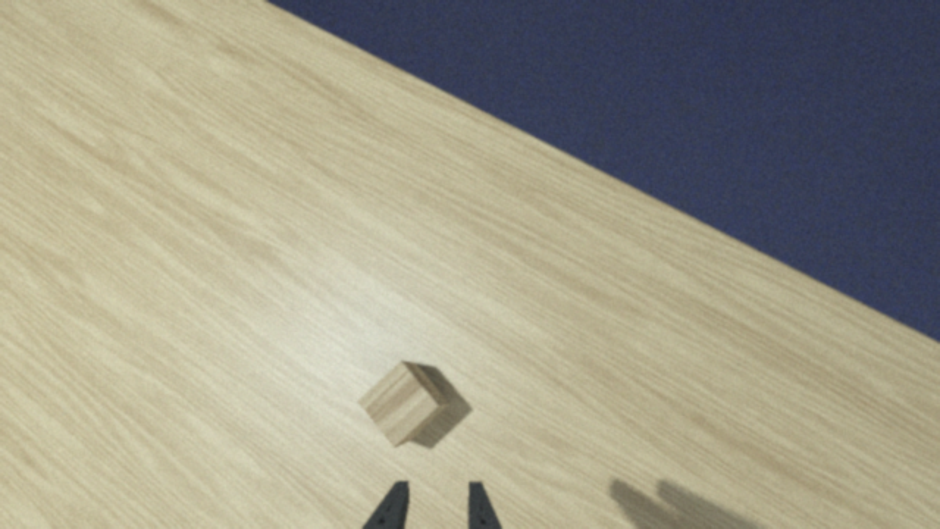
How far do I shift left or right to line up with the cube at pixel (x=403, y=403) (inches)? 1.1 in left
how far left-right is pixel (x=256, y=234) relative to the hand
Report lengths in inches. 5.5 in left
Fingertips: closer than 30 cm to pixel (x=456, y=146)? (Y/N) Y
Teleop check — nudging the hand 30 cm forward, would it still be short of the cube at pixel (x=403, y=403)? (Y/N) N
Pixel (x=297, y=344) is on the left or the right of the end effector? left
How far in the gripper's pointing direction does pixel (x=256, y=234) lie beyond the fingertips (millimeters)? 204 mm
